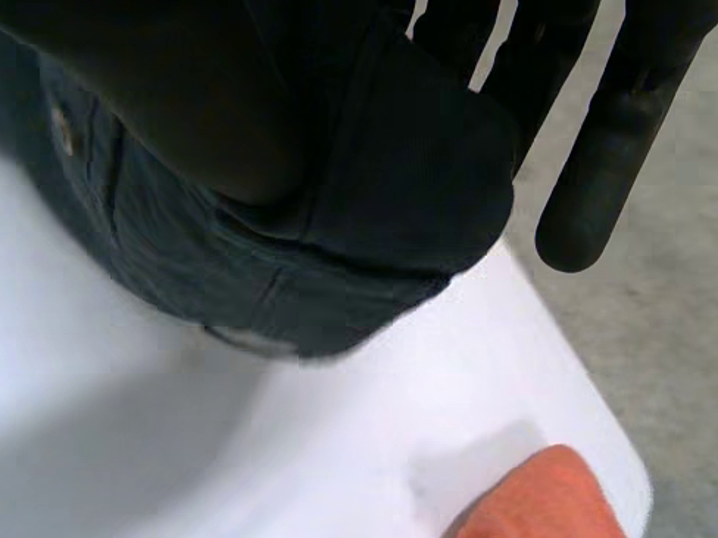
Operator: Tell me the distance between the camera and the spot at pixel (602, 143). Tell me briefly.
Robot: It's about 122 mm away.
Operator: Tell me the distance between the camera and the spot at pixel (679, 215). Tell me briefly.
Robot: It's about 654 mm away.
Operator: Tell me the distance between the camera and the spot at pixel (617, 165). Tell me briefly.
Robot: It's about 121 mm away.
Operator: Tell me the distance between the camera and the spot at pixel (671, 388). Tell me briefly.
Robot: It's about 714 mm away.
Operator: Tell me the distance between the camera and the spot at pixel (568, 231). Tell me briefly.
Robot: It's about 124 mm away.
